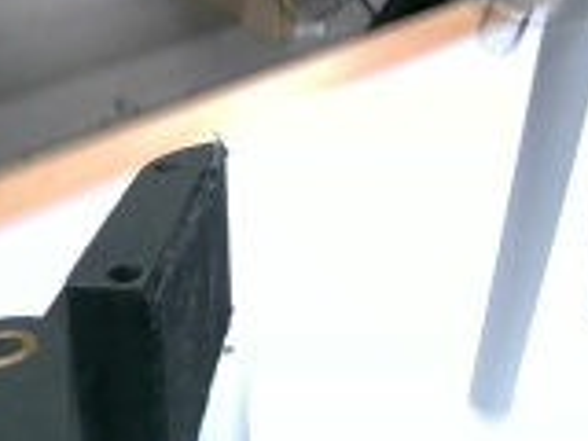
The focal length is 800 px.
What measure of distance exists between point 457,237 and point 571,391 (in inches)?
4.59

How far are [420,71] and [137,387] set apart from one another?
533 mm

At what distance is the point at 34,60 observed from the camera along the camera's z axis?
1871 millimetres

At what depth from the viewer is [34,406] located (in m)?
0.06

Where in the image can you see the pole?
[538,214]

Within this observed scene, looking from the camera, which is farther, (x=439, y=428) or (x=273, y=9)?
(x=273, y=9)

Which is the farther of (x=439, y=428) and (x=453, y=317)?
(x=453, y=317)

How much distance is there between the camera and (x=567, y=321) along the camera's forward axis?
1.256 feet

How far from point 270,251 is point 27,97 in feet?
4.77

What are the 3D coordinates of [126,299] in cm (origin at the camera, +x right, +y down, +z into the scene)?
(-1.5, 0.7, 7.2)

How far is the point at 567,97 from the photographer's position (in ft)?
0.67

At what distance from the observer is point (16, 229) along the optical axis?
463mm

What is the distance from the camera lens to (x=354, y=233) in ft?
1.47

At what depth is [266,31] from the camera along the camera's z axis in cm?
193.8

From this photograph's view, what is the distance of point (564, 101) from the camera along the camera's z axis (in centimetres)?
20.4

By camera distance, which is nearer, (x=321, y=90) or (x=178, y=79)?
(x=321, y=90)

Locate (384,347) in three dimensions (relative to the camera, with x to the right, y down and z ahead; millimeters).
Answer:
(42, 58, 376)

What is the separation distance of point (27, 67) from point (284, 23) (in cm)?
60.4
